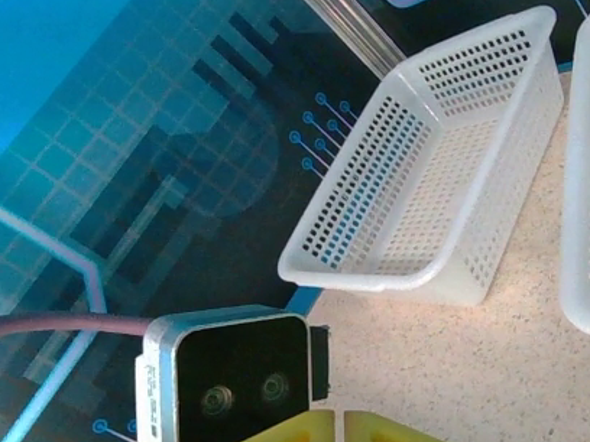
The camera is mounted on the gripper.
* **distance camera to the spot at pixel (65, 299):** 69.5 centimeters
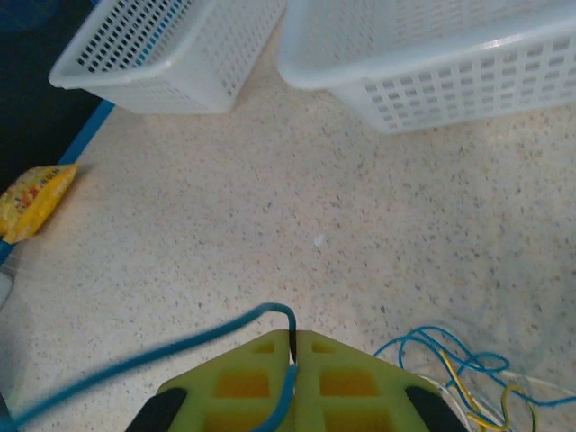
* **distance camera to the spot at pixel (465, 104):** 22.7 centimeters
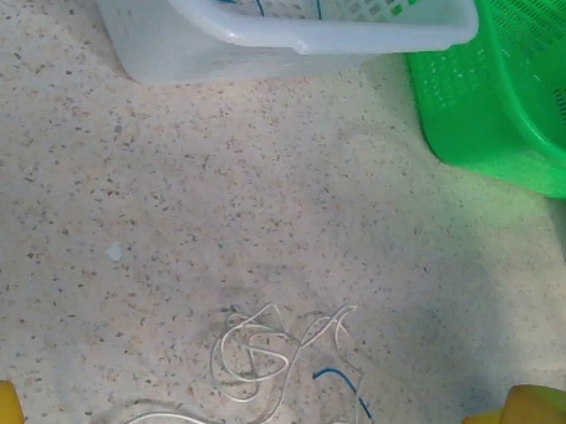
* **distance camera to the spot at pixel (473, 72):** 40.1 centimeters
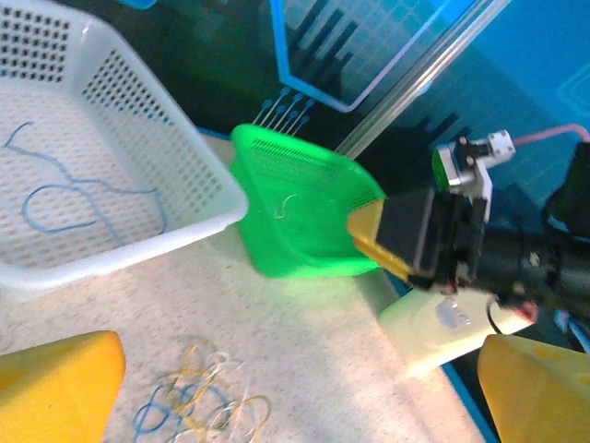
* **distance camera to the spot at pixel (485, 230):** 27.2 centimeters
